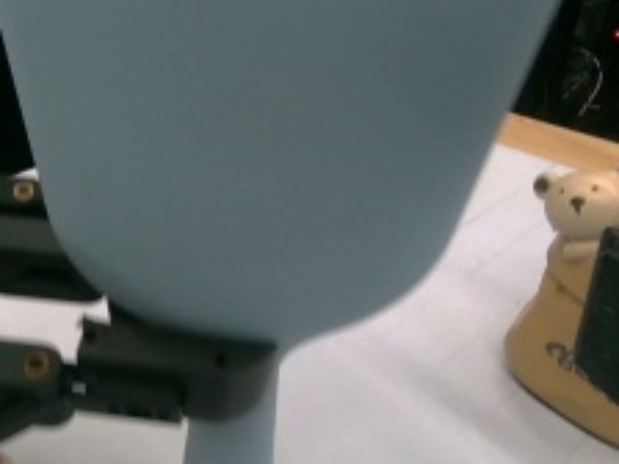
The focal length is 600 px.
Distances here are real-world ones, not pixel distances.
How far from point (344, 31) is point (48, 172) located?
0.054 meters

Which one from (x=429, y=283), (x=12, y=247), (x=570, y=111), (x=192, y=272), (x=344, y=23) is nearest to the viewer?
(x=344, y=23)

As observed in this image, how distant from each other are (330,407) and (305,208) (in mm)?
185

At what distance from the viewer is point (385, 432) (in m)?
0.253

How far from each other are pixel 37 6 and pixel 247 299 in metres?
0.060

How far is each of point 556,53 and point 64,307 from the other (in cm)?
177.5

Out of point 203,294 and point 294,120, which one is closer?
point 294,120

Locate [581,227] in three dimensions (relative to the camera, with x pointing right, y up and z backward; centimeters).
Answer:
(9.3, 0.1, -22.1)

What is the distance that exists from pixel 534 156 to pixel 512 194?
0.202 feet

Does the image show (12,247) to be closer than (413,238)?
No

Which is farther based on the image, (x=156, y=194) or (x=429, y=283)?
(x=429, y=283)

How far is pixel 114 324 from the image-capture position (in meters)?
0.117

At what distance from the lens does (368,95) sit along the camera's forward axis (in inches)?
3.31

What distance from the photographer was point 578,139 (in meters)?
0.507

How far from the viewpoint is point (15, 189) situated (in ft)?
0.465

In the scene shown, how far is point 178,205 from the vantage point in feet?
0.311

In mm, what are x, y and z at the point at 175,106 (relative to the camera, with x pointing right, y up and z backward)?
(-19, 18, -83)

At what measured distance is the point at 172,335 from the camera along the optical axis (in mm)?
118

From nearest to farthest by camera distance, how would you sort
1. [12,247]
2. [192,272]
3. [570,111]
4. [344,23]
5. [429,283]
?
[344,23] → [192,272] → [12,247] → [429,283] → [570,111]

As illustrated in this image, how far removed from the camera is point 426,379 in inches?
10.91

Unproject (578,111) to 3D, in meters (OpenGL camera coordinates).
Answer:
(0.772, 0.349, -1.853)

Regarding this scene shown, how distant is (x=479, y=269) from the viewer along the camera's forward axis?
1.127ft

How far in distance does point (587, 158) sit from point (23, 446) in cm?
42.4
